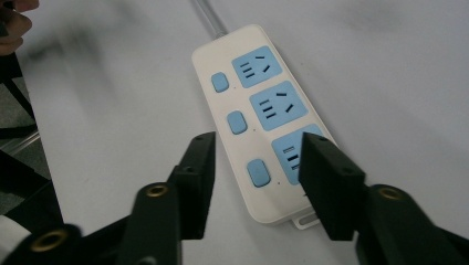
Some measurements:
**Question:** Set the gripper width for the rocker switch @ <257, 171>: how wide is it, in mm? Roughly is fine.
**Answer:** 12 mm

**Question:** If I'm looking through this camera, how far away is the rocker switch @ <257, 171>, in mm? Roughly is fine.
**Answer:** 162 mm

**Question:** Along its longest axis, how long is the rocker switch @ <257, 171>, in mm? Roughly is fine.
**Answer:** 19 mm

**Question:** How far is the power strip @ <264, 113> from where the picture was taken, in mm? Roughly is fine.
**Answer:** 179 mm

